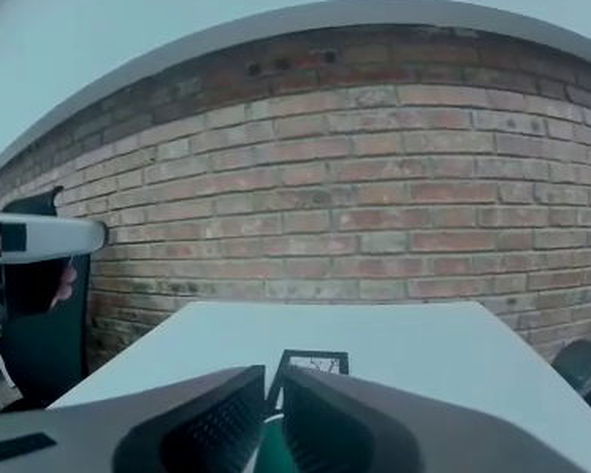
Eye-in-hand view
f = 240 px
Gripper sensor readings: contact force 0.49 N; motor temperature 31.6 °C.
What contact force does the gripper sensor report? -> The reported contact force is 0.49 N.
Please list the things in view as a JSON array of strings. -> ["brick wall", "white table", "gripper fingers", "green object", "dark-framed item with a pale center", "white and black device", "hand"]
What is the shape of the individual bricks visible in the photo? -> The individual bricks are rectangular.
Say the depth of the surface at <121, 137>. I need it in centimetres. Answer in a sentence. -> The depth is 63cm.
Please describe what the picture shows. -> The picture shows a gripper above a white table, holding or reaching for a green object beside a dark-framed item, with a brick wall behind and another device with a person's hand at the left.
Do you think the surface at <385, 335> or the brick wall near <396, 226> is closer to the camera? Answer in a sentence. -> The surface at <385, 335> is closer.
